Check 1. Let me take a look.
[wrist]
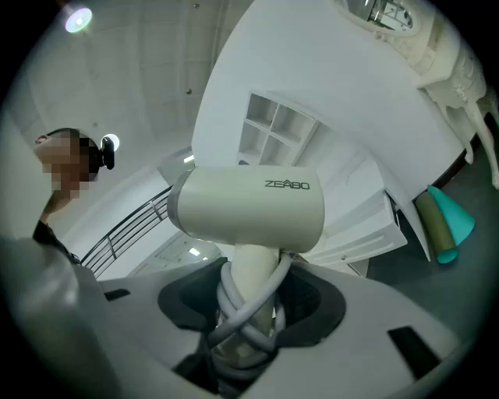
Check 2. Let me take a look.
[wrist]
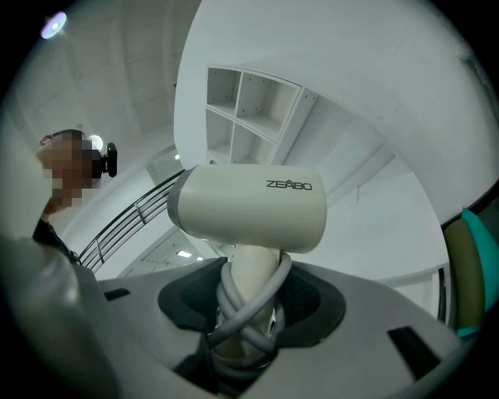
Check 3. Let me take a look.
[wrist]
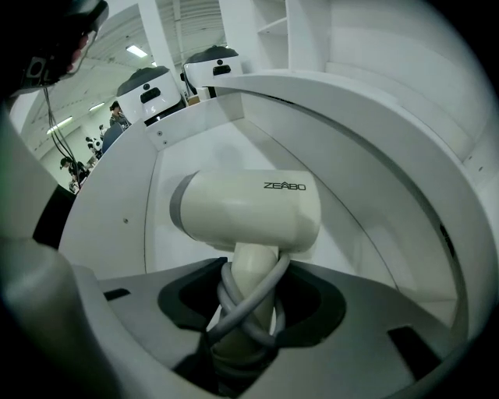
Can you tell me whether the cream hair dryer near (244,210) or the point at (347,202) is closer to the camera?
the cream hair dryer near (244,210)
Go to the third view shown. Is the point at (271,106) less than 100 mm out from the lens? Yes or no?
no
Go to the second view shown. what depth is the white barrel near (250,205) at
approximately 83 mm
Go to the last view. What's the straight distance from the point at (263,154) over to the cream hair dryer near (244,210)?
approximately 171 mm
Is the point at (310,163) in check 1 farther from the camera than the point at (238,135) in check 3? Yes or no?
yes
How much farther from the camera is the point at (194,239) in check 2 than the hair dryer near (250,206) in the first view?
1977 mm
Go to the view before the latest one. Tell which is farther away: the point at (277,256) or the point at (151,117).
the point at (151,117)
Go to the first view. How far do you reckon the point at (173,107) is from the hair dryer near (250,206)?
approximately 5655 mm
